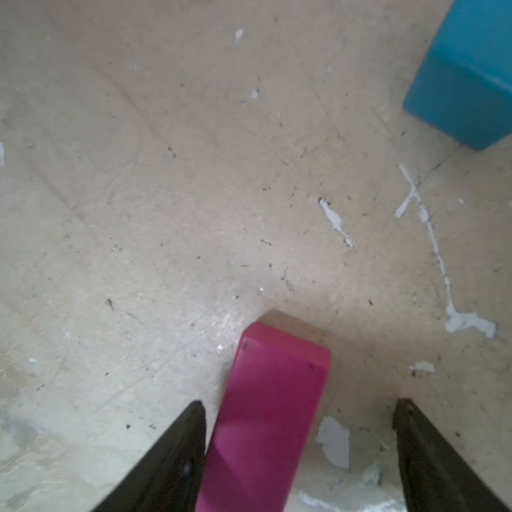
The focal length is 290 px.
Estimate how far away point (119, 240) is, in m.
0.11
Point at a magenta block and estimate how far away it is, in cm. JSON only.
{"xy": [281, 367], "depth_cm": 8.5}
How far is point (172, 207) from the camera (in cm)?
10.6
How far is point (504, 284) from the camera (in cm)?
9.3
